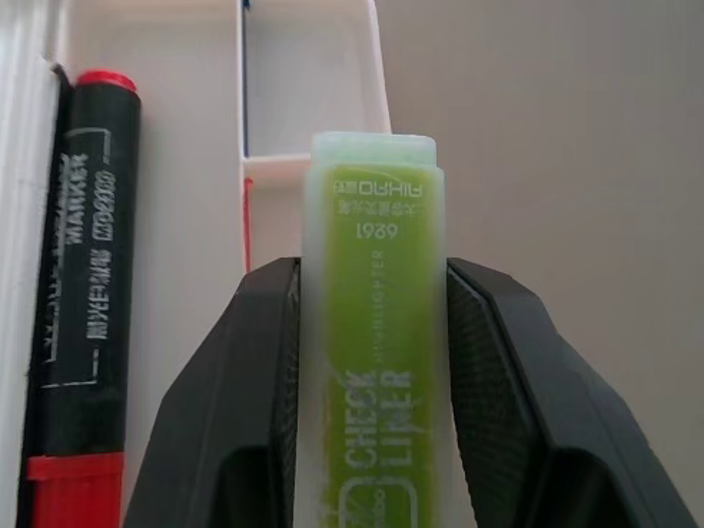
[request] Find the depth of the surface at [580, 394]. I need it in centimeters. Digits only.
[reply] 6.4
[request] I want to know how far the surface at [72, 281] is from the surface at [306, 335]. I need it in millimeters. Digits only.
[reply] 75
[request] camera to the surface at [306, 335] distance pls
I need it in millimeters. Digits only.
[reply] 87
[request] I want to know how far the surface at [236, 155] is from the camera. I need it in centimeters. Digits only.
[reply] 17.0
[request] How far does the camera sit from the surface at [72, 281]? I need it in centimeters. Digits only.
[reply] 13.2
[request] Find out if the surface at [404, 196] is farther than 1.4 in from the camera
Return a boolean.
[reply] True
